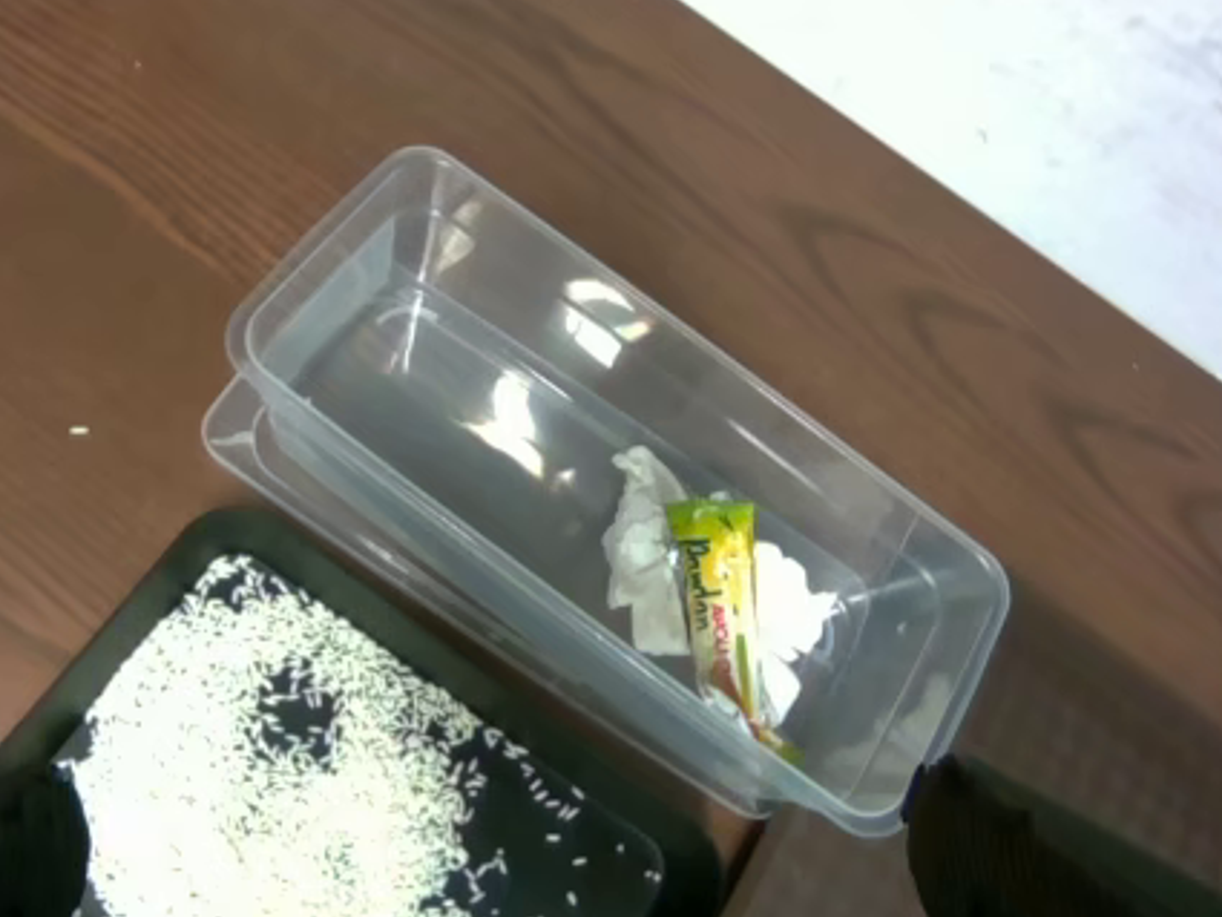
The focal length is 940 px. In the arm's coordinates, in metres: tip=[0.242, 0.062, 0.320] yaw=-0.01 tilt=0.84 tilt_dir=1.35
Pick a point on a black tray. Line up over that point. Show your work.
Black tray: at (659, 912)
Going straight down, the gripper lands at: (303, 825)
Offset right in the picture ≈ 0.157 m
Offset up in the picture ≈ -0.034 m
Picture right, in the arm's axes = (cos(yaw), sin(yaw)) = (cos(-0.01), sin(-0.01)) = (1.000, -0.010)
Picture up, in the arm's axes = (-sin(yaw), cos(yaw)) = (0.010, 1.000)
Move = offset right · picture right + offset up · picture up = 0.157 · (1.000, -0.010) + (-0.034) · (0.010, 1.000) = (0.157, -0.036) m
Target = tip + move = (0.242, 0.062) + (0.157, -0.036) = (0.399, 0.026) m
Distance to move = √(0.157² + (-0.036)²) = 0.161 m
Already lined up (within 0.02 m)? 0.161 ≥ 0.02, so no
